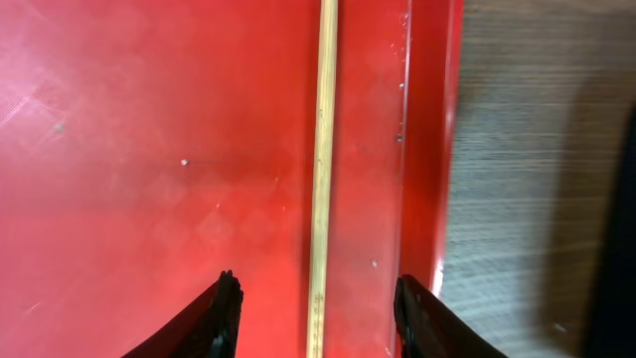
1. The point at (484,167) — depth? Tell me briefly.
Its depth is about 159 mm.
2. Estimate the camera's range to the point at (213,188). Tell me briefly.
I'd estimate 132 mm.
3. Estimate, in the real 3D scene, the distance from the point at (441,210) to the point at (153,221). Tell me briefly.
I'd say 123 mm.
4. Between the point at (130,105) and the point at (101,33), how far is it? Tell me briefly.
That's roughly 27 mm.
5. How much depth separates the point at (130,105) from the point at (441,210)? Tell me briefly.
24 mm behind.
6. Distance, the point at (484,167) to the point at (213,188)? Tell me briefly.
I'd say 129 mm.
7. distance camera the point at (144,183)
Tell me briefly.
Approximately 127 mm.
8. Report the depth value at the point at (153,221). Tell me briefly.
Around 130 mm.
